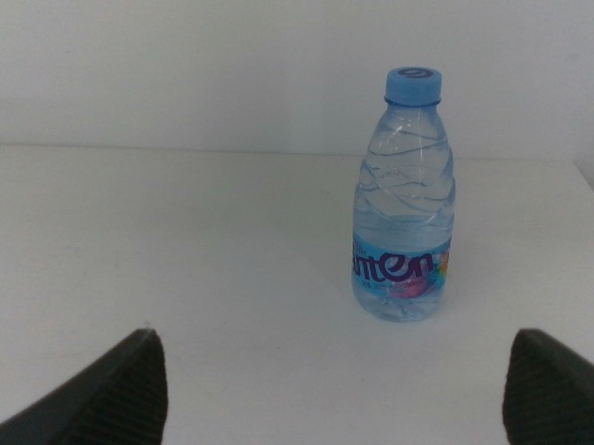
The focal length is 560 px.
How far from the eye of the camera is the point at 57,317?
38.9cm

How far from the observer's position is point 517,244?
0.47m

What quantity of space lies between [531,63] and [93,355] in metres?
0.48

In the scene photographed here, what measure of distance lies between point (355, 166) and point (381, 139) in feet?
0.92

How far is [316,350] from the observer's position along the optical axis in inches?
14.13

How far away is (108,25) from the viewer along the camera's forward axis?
585 millimetres

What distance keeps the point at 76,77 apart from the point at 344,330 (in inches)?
17.12

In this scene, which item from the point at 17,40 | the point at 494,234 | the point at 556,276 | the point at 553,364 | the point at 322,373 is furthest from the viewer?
the point at 17,40

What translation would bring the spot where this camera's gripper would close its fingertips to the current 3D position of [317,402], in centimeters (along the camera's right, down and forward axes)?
(0.4, 7.1, 20.2)

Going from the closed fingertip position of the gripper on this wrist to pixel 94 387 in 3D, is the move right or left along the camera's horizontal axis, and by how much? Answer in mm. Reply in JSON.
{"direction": "left", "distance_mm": 40}

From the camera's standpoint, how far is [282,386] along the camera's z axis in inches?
13.07

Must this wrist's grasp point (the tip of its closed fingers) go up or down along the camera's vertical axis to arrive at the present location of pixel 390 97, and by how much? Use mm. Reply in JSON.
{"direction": "up", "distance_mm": 105}

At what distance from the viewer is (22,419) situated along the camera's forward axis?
82 millimetres

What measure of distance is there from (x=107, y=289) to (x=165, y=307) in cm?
5.2

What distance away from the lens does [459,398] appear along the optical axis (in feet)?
1.06

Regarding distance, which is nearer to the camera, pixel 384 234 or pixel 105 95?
pixel 384 234

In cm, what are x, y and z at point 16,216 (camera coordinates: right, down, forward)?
(-25.7, -0.5, 51.5)

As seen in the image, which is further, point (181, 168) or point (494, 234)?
point (181, 168)

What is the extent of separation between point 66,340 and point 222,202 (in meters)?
0.21

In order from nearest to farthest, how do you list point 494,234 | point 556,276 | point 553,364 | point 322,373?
point 553,364
point 322,373
point 556,276
point 494,234

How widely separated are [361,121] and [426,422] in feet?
1.22

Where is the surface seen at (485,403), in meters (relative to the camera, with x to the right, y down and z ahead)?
(0.108, 0.103, 0.319)

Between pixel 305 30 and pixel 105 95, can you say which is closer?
pixel 305 30

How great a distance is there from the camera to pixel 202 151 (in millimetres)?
651

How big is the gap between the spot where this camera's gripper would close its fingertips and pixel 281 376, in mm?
229

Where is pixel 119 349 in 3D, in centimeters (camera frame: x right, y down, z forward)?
(-3.3, 2.4, 10.6)

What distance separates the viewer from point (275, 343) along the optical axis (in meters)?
0.36
